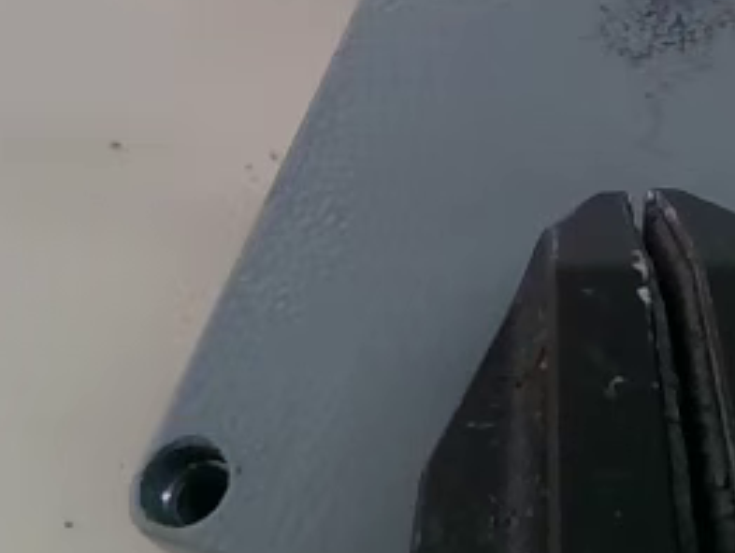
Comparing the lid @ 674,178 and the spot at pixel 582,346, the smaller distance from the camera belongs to the spot at pixel 582,346.
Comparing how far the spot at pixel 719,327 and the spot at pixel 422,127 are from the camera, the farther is the spot at pixel 422,127.
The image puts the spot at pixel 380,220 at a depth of eleven centimetres.
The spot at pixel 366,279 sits eleven centimetres from the camera.
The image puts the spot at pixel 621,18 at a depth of twelve centimetres.
